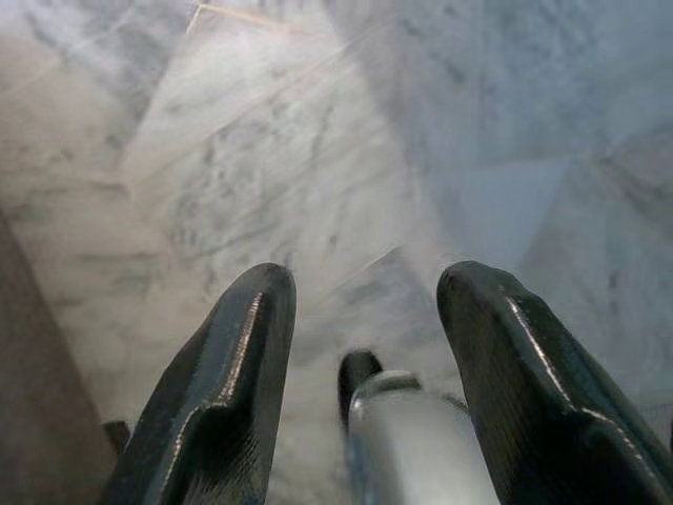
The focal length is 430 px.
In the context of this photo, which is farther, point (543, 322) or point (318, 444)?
point (318, 444)

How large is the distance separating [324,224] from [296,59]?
0.880 ft

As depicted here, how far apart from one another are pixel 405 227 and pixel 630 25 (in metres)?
0.524

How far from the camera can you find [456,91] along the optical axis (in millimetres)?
670

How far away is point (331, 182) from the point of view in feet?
2.170

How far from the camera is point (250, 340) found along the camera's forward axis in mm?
67

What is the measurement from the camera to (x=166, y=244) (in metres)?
0.661

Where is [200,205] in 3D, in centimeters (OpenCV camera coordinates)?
(-21.5, -7.2, 66.3)

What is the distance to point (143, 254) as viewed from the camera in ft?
2.173

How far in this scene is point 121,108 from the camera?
67.5 cm

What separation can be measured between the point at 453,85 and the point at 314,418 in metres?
0.554

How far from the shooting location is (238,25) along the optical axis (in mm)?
681

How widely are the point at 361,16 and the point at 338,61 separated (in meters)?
0.084

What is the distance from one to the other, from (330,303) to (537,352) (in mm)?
588

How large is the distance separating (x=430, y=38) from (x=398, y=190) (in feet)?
0.831

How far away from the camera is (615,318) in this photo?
0.643 metres

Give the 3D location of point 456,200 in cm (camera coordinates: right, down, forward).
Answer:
(18.1, -7.9, 65.6)

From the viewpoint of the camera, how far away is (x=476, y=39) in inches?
26.63

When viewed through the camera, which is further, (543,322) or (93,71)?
(93,71)

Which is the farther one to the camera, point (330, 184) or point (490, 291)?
point (330, 184)

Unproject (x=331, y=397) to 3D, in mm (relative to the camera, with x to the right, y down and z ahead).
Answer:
(-11, 216, 636)
